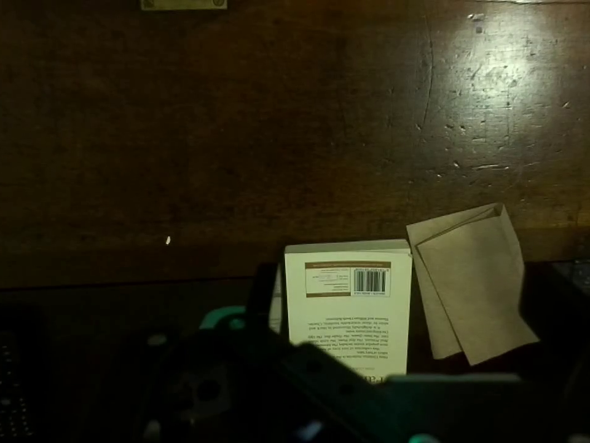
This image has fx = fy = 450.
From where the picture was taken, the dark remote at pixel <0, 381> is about 49.0 cm away.
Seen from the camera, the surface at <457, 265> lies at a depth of 47.6 cm.
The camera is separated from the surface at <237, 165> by 44.9 cm.
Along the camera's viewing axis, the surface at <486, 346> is 50.7 cm out.
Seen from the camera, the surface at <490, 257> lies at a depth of 47.1 cm.
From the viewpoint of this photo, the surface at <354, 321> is 47.1 cm away.
